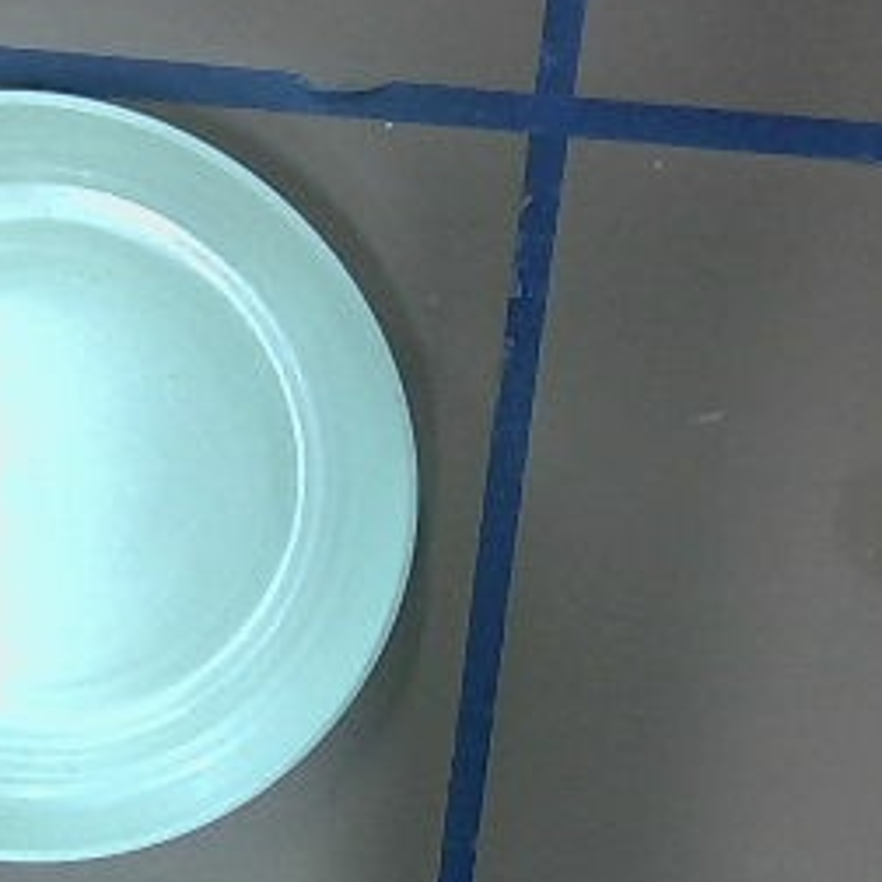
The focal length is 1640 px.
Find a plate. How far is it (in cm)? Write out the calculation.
Pixel: (22, 442)
Edge pixels: (22, 96), (22, 859)
Apparent size = 859 - 96 = 763 px
Real size ≈ 19.6 cm
Distance = focal length × real size / apparent size = 1640 × 19.6 / 763 = 42.1 cm
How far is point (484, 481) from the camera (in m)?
0.43
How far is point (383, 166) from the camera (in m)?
0.41
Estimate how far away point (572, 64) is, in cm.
40.7
